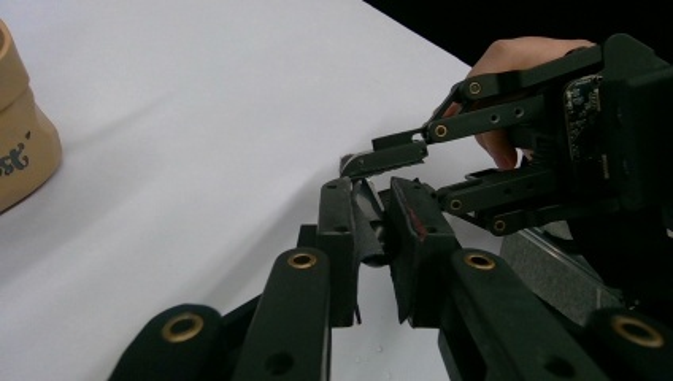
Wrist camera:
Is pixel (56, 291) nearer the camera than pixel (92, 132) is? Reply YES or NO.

YES.

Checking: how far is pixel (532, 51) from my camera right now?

Roughly 6.4 inches.

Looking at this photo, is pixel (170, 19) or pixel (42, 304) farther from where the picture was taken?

Pixel (170, 19).

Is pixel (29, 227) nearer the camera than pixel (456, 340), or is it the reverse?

Pixel (456, 340).

